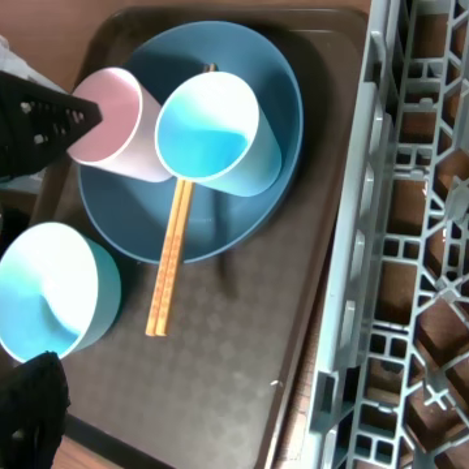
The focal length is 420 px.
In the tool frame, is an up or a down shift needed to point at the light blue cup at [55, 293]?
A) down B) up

A) down

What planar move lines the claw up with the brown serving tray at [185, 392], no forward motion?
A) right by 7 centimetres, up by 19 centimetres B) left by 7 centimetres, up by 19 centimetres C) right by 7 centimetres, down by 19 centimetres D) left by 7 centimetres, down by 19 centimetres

D) left by 7 centimetres, down by 19 centimetres

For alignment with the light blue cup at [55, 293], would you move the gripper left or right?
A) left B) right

A) left

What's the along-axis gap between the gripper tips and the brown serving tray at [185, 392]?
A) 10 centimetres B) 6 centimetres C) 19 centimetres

C) 19 centimetres

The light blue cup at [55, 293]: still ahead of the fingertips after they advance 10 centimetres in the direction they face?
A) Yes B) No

A) Yes

